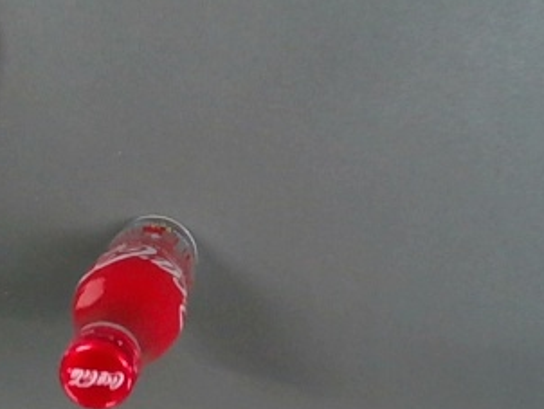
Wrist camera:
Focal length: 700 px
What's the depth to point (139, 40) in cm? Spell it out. forty centimetres
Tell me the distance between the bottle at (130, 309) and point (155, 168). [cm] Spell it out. fifteen centimetres
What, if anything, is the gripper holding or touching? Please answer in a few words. Nothing that can be seen.
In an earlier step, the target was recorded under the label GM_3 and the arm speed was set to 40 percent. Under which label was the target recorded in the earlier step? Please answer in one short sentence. The target was recorded under the label GM_3.
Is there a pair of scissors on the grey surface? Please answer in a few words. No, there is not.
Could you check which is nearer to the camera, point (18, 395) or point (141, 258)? point (141, 258)
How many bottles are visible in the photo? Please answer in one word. One
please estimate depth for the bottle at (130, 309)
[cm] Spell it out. twenty-eight centimetres
